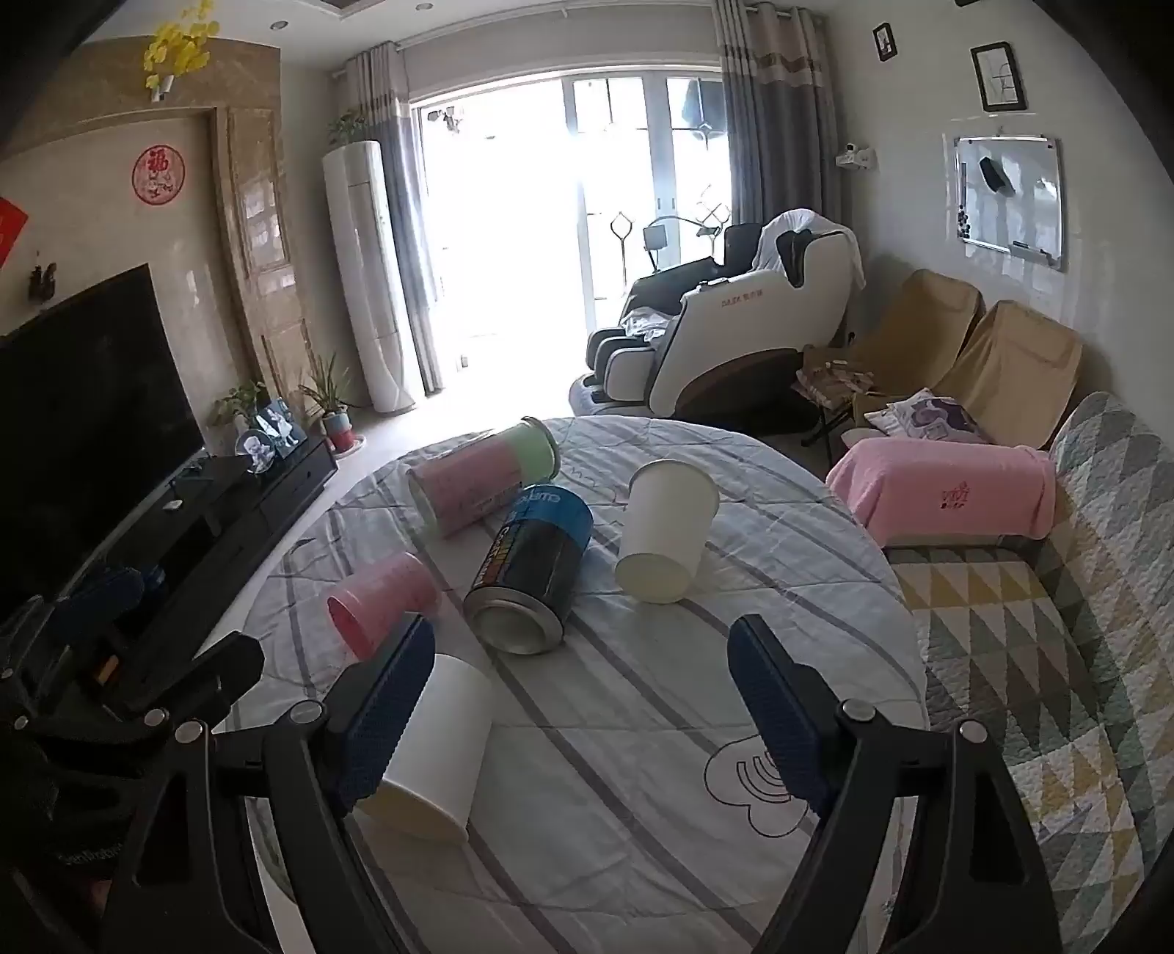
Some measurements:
If you guide a person sharing the camera's view toward the pink towel at (907, 488) by clock directions, with 12 straight ahead, is it closer to 9 o'clock or 3 o'clock?
3 o'clock
From the viewpoint of someone standing in front of the camera but facing toward the lens, on which side, left or right, does the white paper cup at (670, 511) sit relative to the pink cup at (373, 597)?
left
